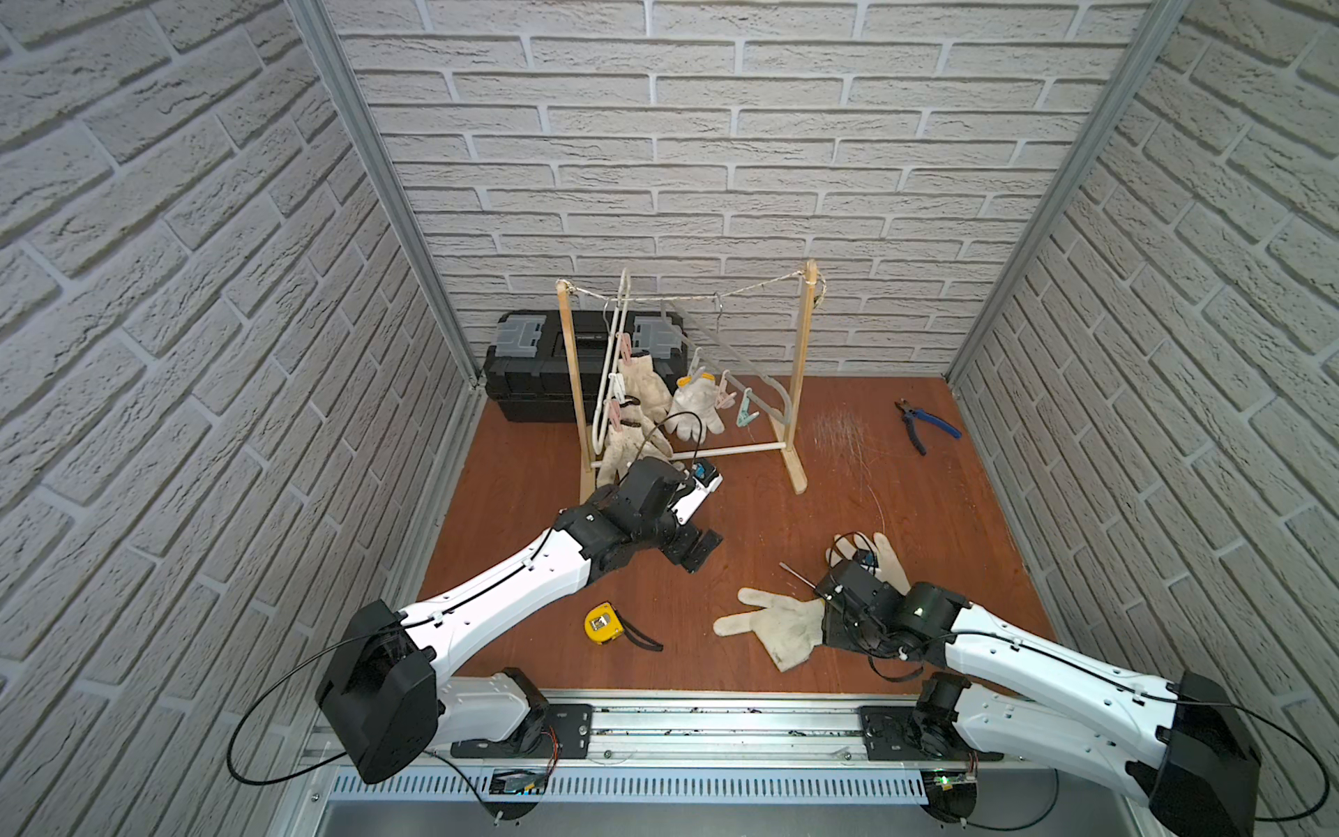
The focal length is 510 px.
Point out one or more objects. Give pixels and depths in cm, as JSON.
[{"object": "blue handled pliers", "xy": [911, 414], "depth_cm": 114.7}, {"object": "black plastic toolbox", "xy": [525, 374], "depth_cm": 100.5}, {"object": "yellow tape measure", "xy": [603, 622], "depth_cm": 83.3}]
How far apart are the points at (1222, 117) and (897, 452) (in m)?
0.68
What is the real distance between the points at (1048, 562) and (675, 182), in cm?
98.6
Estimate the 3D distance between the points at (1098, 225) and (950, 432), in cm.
45.8
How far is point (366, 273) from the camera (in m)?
0.86
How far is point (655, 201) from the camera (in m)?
0.94
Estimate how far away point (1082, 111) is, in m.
0.82
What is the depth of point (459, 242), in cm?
100.8
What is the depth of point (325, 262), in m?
0.76
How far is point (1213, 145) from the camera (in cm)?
64.8
